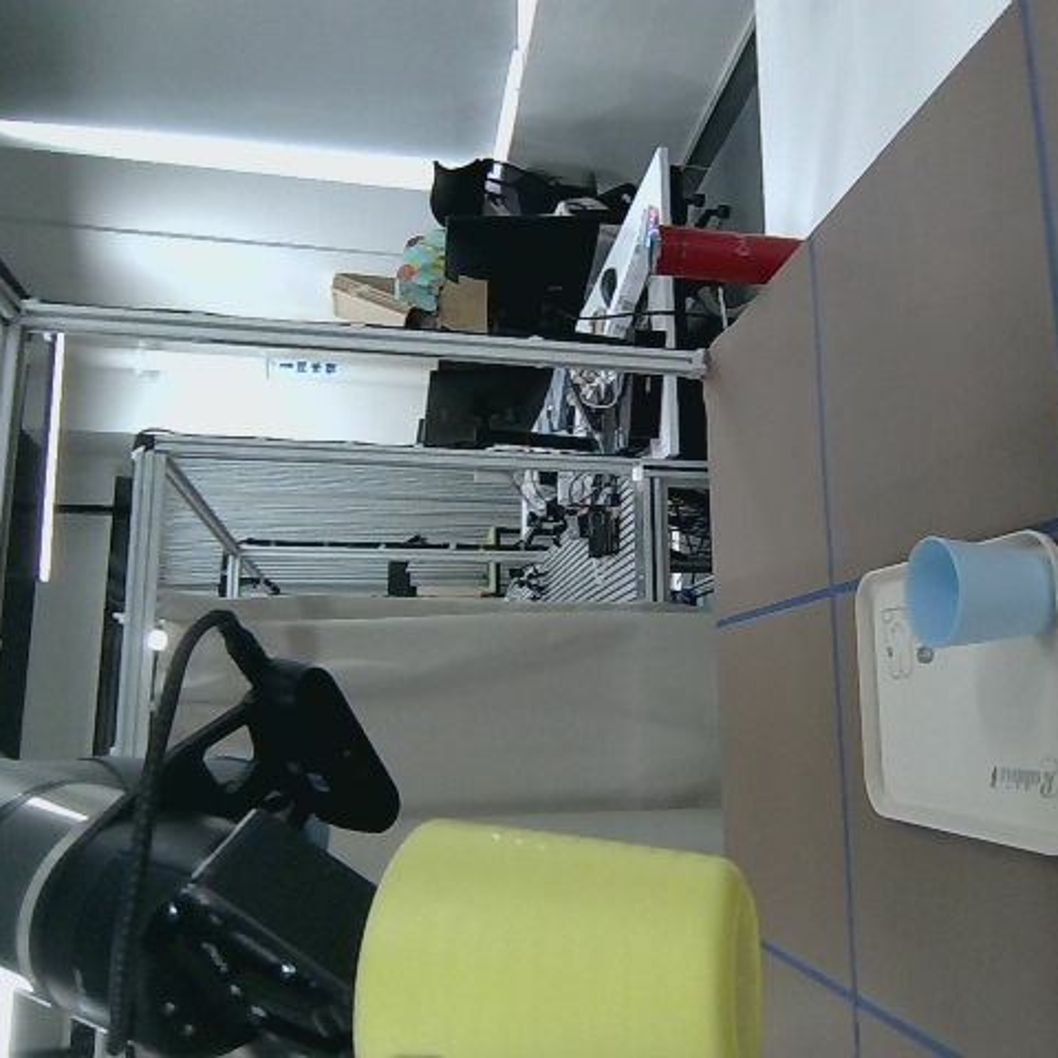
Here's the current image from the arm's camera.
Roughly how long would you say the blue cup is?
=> 10 centimeters
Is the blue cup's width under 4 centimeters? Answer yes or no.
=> No
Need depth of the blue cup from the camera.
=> 68 centimeters
